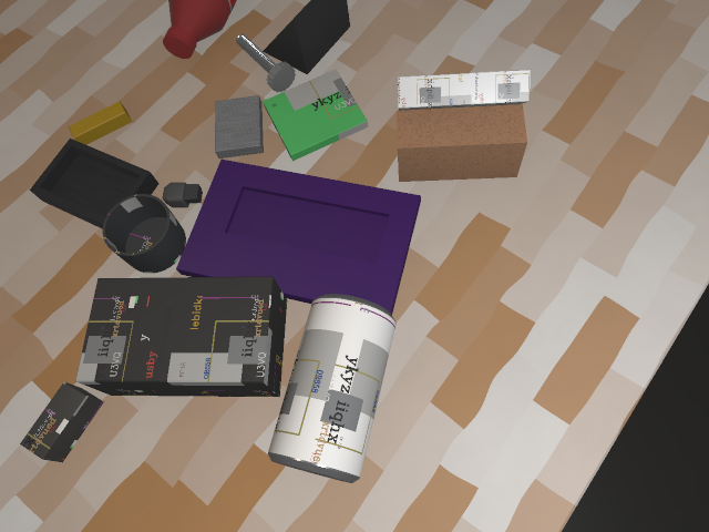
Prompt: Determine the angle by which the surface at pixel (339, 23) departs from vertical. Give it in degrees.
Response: 0

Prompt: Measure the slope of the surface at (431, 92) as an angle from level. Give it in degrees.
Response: 36

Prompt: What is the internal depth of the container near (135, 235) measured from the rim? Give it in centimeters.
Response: 3.6

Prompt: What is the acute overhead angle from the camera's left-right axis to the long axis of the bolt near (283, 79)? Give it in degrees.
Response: 50

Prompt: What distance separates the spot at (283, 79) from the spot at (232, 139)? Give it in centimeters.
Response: 8.0

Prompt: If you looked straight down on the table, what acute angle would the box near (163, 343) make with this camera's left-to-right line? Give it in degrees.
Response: 2

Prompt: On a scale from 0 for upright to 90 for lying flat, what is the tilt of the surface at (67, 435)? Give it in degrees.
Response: 1

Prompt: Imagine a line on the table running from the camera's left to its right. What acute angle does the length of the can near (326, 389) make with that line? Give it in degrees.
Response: 76

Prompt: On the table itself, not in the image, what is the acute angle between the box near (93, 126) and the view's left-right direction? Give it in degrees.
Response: 30

